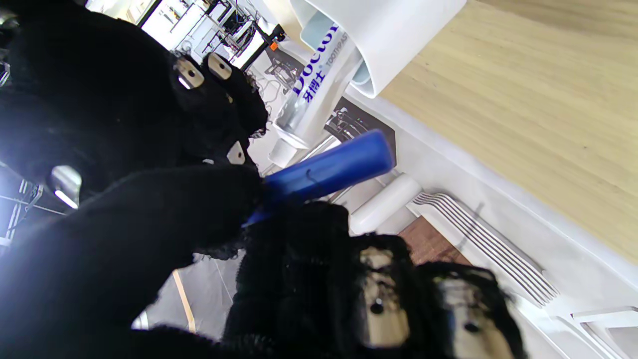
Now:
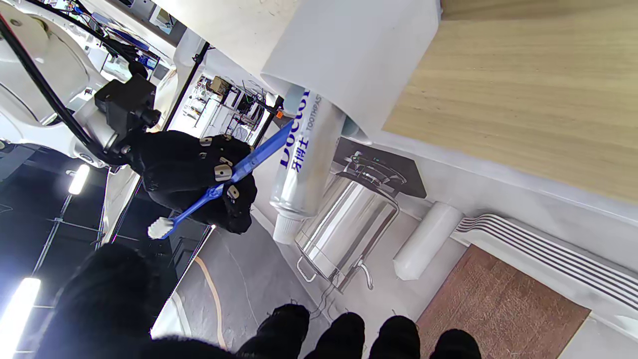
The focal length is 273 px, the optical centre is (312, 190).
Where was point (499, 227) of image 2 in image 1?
[448, 207]
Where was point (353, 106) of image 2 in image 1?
[373, 56]
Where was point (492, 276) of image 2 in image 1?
[429, 245]
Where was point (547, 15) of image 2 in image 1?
[556, 25]
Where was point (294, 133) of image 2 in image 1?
[313, 65]
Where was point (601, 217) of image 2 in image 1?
[529, 216]
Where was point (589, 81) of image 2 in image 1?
[565, 95]
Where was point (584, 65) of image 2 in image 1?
[567, 80]
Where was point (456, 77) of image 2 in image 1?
[461, 58]
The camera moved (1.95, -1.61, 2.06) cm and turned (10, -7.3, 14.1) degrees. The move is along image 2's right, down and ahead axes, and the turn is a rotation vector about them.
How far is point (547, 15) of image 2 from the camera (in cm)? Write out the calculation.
Match in image 1: (556, 25)
Lens distortion: small
Without the rotation = (556, 25) rotated by (-10, 7.3, -14.1) degrees = (549, 13)
Parallax in x = 549 - 547 = 2 px, too small to triangulate
Estimated depth ~ 16.2 cm
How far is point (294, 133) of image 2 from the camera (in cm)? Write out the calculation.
Match in image 1: (313, 65)
Lens distortion: small
Without the rotation = (313, 65) rotated by (-10, 7.3, -14.1) degrees = (323, 117)
Parallax in x = 323 - 294 = 29 px
Pixels from centre = 323 - 312 = 11 px
Depth = (focal length * move right - pixels from centre * move ahead) / parallax = (273 * 1.95 - 11 * 2.06) / 29 = (532.35 - 22.66) / 29 = 509.69 / 29 = 17.6 cm
